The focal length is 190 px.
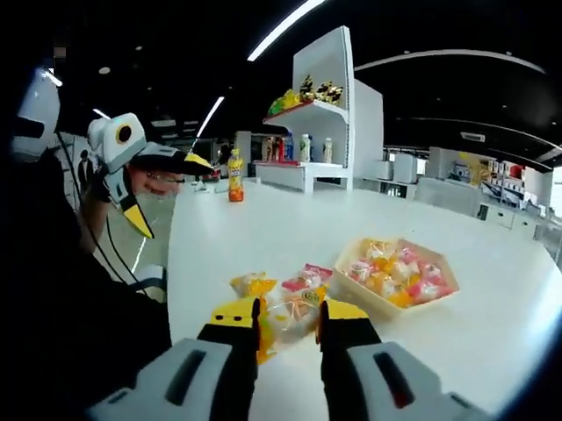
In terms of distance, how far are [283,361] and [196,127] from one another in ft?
24.168

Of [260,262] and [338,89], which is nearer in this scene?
[260,262]

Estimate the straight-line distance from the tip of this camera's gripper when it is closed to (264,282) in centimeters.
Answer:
10.7

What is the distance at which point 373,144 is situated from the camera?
2935 mm

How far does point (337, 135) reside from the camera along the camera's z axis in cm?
113.0

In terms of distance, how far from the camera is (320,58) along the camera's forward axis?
43.36 inches

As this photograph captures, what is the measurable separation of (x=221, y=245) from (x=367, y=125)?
3231 mm

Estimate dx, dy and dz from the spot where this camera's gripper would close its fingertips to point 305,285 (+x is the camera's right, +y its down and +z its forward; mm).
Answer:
(9, 39, 95)

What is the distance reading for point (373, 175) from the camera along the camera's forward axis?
2805 millimetres

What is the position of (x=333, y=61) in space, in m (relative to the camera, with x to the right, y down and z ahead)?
(0.328, -1.113, 1.012)

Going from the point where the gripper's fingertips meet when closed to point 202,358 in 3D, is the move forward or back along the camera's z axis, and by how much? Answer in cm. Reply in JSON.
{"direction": "back", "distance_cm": 8.4}

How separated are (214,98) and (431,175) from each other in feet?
23.934

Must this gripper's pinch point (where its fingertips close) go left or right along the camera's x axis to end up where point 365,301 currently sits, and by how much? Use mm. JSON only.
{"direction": "right", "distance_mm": 85}

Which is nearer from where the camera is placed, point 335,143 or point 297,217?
point 297,217

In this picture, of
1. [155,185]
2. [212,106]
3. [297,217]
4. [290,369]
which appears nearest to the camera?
[290,369]

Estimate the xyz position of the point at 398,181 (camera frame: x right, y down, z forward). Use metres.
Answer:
(1.497, -0.404, 2.204)

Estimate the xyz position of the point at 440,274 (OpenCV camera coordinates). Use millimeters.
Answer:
(231, 96, 200)

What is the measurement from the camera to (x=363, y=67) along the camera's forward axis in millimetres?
2238

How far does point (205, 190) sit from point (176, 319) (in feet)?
3.288

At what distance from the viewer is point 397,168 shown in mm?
2180

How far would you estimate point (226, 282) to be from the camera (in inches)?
9.73

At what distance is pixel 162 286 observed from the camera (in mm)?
329

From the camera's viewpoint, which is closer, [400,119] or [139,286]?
[139,286]

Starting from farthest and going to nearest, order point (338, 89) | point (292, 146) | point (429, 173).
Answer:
point (429, 173) → point (292, 146) → point (338, 89)

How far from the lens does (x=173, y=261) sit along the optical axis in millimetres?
283

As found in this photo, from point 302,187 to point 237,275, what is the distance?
2.617 ft

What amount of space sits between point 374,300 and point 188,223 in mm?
504
